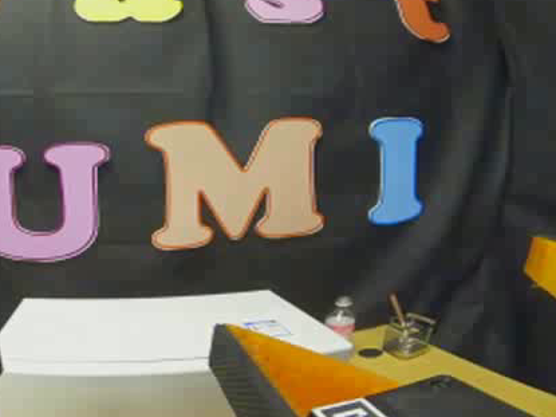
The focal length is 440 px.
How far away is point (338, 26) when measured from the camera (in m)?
0.945

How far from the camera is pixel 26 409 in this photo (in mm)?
391

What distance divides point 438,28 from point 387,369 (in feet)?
3.013

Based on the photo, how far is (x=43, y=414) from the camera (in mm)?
401

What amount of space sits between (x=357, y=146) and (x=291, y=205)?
21.8 centimetres

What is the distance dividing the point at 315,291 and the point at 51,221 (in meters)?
0.596

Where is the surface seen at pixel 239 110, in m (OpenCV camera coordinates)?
(-0.074, -0.227, 0.866)

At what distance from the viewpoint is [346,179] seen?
961 mm

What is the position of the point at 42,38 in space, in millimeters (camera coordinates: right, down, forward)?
(-447, -393, 694)

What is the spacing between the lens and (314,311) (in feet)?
3.166

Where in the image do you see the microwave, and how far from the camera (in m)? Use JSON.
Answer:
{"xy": [111, 384], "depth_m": 0.419}

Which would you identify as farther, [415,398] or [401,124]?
[401,124]

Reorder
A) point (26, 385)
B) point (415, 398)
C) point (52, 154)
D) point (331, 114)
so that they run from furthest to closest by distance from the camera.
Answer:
1. point (331, 114)
2. point (52, 154)
3. point (26, 385)
4. point (415, 398)

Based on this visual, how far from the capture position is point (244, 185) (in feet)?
2.880

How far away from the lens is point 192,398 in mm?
459

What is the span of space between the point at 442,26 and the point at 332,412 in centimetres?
118.2

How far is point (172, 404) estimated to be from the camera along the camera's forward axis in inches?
17.81

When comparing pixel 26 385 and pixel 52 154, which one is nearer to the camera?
pixel 26 385
